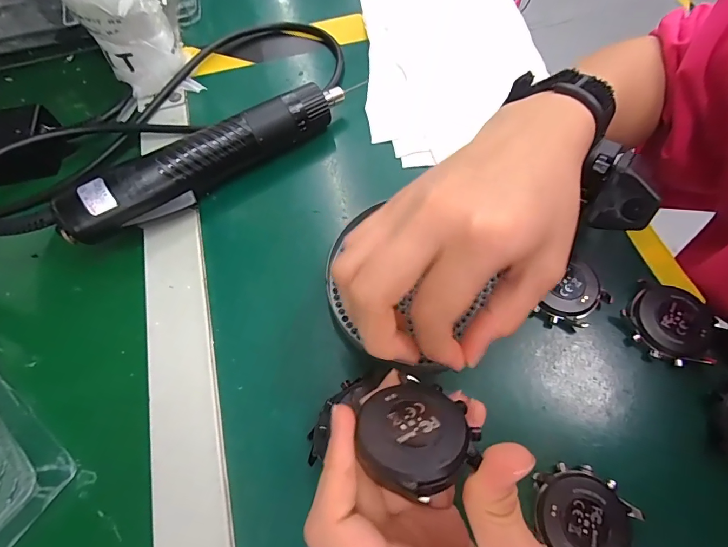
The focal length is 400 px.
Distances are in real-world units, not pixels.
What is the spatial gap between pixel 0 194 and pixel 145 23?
0.581ft

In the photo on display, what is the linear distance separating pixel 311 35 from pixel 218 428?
343 mm

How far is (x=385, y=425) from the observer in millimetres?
154

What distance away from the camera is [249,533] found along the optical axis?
0.21m

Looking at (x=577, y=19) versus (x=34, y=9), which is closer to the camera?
(x=34, y=9)

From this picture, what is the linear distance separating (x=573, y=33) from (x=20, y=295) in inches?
71.54

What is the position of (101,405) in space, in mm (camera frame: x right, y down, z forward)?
(-162, 81, 249)

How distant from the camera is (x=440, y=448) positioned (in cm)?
14.7

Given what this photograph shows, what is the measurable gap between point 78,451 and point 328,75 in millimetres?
351

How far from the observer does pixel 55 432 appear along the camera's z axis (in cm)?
24.0

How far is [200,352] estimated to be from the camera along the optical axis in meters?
0.25

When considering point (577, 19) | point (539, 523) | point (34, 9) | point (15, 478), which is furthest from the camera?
point (577, 19)

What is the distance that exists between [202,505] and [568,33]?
1.82m

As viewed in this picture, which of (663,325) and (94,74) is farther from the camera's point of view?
(94,74)

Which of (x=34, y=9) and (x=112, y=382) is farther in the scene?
(x=34, y=9)

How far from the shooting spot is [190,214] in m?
0.29

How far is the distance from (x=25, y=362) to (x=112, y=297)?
64mm

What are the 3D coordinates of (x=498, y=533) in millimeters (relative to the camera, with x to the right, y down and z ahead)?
(47, 90, 139)

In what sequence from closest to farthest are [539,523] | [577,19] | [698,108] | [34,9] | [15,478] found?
[539,523]
[15,478]
[698,108]
[34,9]
[577,19]

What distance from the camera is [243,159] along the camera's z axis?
29.3 centimetres

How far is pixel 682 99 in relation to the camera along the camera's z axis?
258 mm

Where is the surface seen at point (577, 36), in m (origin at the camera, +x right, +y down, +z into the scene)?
(0.793, -0.880, 1.491)

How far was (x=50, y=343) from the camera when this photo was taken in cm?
26.6
